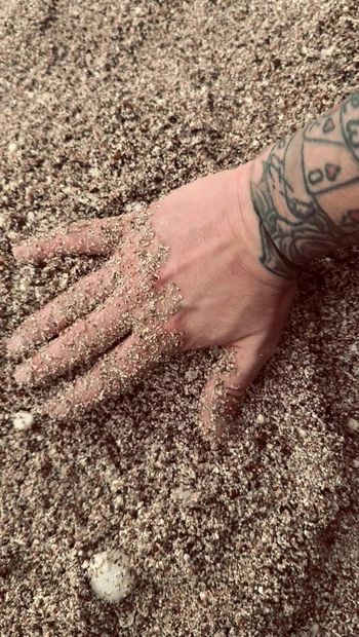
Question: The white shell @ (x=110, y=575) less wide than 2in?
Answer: yes

